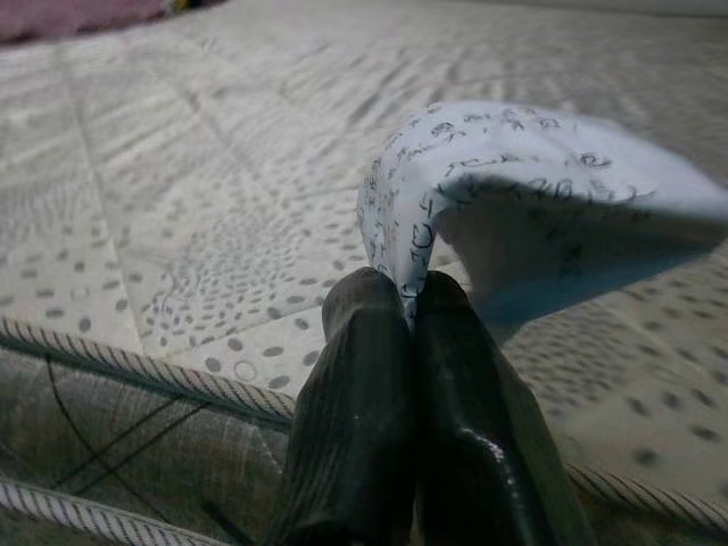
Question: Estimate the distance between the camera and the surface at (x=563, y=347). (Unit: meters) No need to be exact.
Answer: 0.19 m

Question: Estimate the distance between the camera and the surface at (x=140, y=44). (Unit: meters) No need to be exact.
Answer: 0.67 m

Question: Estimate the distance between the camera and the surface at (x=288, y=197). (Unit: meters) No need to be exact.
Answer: 0.30 m

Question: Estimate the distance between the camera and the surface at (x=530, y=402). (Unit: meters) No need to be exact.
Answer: 0.07 m

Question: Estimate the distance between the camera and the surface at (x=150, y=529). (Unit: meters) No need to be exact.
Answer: 0.18 m

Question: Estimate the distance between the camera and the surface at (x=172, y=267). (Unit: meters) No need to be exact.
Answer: 0.23 m

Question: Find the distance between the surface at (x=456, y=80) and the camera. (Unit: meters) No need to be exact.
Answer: 0.55 m

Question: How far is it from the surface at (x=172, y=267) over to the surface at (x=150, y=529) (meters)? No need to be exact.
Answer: 0.11 m

